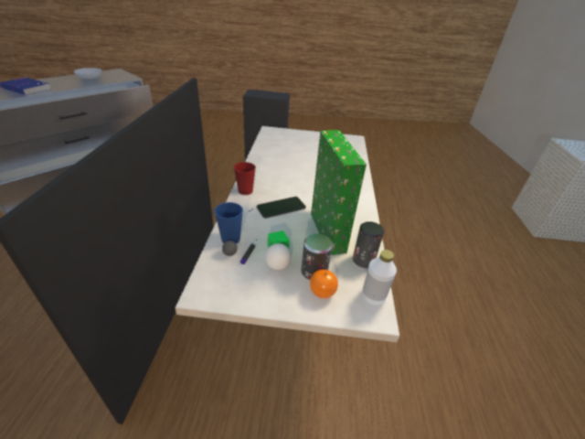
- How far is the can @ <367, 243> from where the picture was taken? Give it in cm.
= 85.7
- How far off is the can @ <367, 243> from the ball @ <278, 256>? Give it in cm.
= 23.8
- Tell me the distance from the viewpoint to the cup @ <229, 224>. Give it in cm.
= 89.7
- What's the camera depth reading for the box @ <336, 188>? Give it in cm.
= 82.8
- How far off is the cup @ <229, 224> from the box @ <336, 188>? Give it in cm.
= 30.8
